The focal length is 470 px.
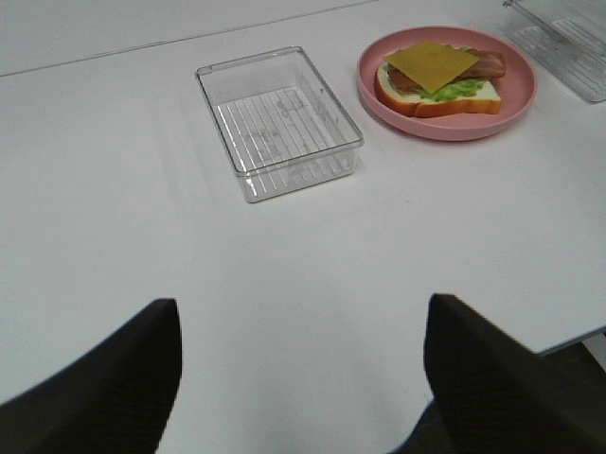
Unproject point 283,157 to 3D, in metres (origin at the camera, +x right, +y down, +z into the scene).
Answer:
(-0.020, -0.054, 0.518)

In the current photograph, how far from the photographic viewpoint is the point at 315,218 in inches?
18.13

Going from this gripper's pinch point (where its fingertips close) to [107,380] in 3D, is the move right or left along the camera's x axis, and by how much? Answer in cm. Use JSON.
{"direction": "left", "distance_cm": 3.3}

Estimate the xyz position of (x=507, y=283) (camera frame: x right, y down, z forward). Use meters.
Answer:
(0.178, 0.067, 0.408)

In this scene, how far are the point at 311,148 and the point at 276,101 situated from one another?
9.6cm

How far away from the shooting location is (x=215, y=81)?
0.562m

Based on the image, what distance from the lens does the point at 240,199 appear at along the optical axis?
1.573 feet

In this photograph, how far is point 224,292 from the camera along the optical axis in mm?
408

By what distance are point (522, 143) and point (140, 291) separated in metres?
0.428

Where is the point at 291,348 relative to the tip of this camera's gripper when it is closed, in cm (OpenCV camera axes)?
(-0.8, 8.2, 25.2)

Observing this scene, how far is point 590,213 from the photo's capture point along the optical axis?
1.498 ft

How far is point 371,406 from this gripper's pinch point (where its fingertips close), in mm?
256

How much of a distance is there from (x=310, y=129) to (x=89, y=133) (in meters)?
0.258

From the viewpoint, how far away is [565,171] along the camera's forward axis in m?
0.493

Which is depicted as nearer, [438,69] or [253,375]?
[253,375]

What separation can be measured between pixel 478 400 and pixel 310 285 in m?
0.322

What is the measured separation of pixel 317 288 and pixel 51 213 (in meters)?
0.280

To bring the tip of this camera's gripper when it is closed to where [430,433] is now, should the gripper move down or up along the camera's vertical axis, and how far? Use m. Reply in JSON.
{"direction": "down", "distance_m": 0.126}

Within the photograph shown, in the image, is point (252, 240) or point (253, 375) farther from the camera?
point (252, 240)

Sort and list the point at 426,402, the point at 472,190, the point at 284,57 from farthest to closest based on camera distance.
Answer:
the point at 284,57
the point at 472,190
the point at 426,402

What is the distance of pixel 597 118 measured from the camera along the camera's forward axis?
0.548m

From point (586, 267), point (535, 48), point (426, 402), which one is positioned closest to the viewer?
point (426, 402)

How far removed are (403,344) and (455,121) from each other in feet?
0.938

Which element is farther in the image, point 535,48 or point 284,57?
point 535,48

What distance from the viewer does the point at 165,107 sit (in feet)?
1.907

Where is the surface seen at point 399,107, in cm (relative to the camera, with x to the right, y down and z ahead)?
(11.4, -11.5, 54.5)

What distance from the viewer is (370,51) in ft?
1.992
